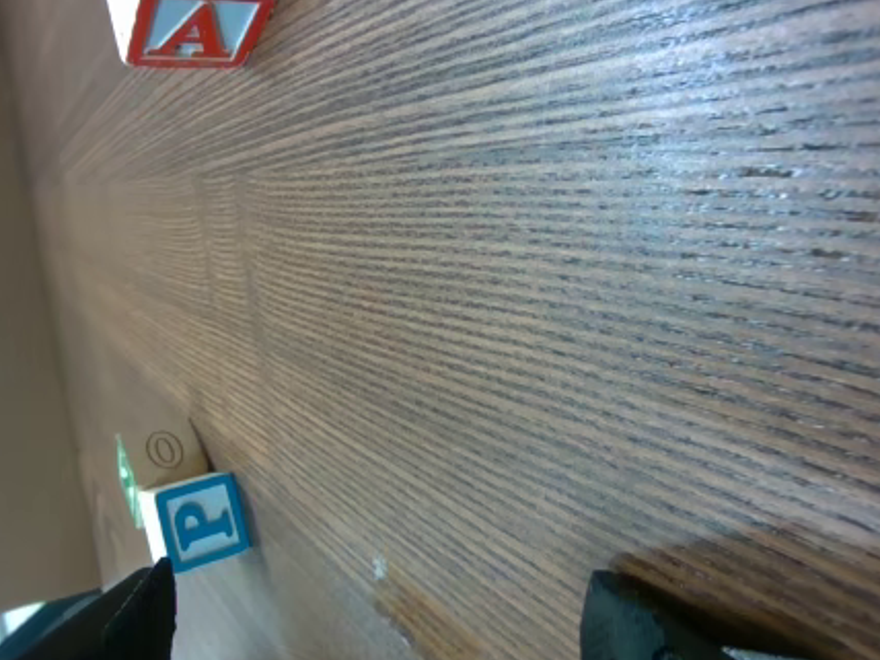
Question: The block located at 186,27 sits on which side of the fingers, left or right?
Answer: left

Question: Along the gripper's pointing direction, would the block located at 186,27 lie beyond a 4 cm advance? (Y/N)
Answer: Y

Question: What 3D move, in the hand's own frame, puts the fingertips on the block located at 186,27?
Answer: 4.4 cm to the left / 7.6 cm up / 9.0 cm forward

